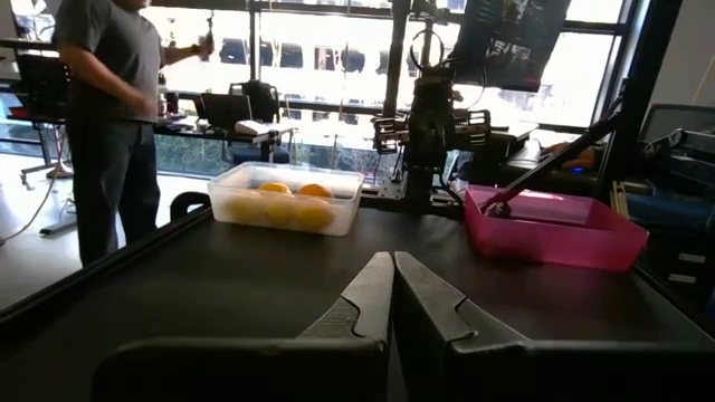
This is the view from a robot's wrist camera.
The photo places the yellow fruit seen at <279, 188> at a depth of 26 in.
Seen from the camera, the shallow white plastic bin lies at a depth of 24 in.
